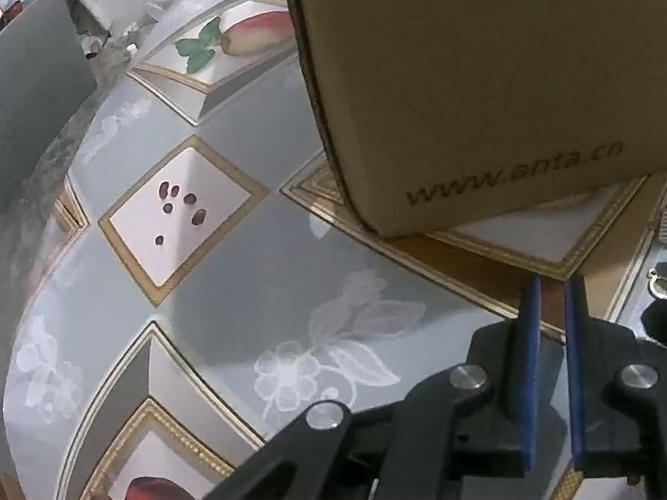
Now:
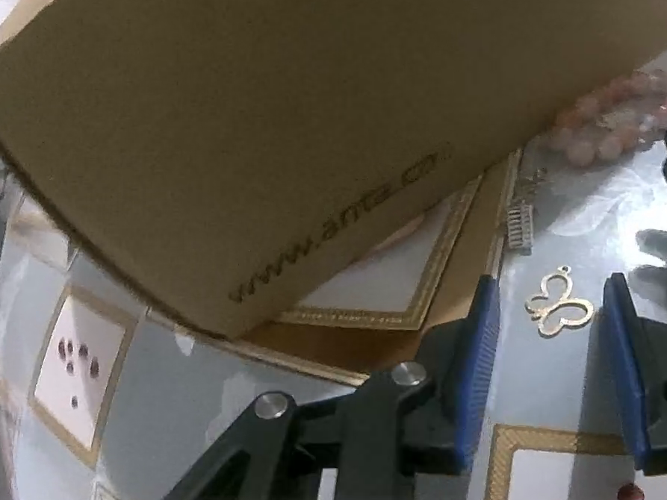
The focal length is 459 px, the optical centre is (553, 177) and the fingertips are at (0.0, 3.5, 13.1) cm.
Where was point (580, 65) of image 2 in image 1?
out of view
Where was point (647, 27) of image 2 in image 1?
out of view
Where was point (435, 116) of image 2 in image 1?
[645, 114]
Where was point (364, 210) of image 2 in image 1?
[553, 168]
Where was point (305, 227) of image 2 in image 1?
[501, 162]
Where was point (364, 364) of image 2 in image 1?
[506, 292]
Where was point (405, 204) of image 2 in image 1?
[583, 178]
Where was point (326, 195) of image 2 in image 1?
[532, 142]
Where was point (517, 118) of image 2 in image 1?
out of view
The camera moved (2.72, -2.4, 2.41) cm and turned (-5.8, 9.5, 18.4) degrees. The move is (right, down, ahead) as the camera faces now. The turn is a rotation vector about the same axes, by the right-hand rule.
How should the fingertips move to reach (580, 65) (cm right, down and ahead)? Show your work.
Match in image 1: out of view, so can't triangulate
Depth ≈ 16.3 cm
Right of the camera = (x − centre x) × depth ÷ focal length = (580 − 553) × 16.3 ÷ 459 = 1.0 cm
Down from the camera = (y − centre y) × depth ÷ focal length = (65 − 177) × 16.3 ÷ 459 = -4.0 cm
From the fingertips = (right, down, depth) − fingertips = (1.0, -4.0, 16.3) − (0.0, 3.5, 13.1) = (1.0, -7.5, 3.2) cm
If I closed now, would that point be between the fingertips? no
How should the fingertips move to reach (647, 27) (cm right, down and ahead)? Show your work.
Match in image 1: out of view, so can't triangulate
Depth ≈ 18.0 cm
Right of the camera ≈ 3.9 cm
Down from the camera ≈ -6.2 cm
From the fingertips = (right, down, depth) − fingertips = (3.9, -6.2, 18.0) − (0.0, 3.5, 13.1) = (3.9, -9.7, 4.9) cm
If I closed now, would that point be between the fingertips? no
